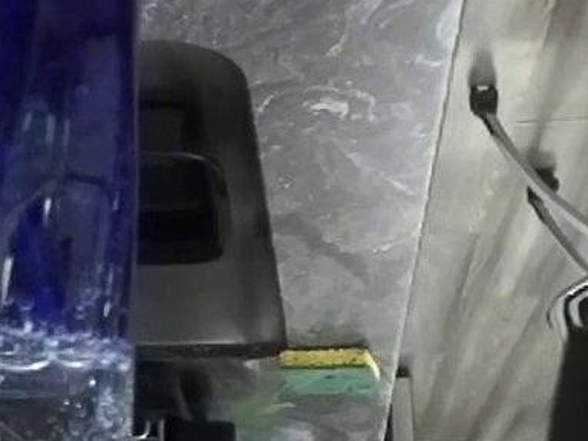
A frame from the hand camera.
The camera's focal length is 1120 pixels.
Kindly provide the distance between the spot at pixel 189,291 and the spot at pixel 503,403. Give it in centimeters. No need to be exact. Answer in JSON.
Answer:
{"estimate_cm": 417}
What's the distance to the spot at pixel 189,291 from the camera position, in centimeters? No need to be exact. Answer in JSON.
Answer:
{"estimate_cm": 98}
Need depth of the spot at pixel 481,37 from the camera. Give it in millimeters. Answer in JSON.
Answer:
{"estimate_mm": 2175}
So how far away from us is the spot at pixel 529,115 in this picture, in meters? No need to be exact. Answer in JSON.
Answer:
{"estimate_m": 2.49}
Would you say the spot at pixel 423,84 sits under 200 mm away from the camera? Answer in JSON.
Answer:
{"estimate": false}
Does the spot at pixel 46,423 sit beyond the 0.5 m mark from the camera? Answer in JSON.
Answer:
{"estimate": false}
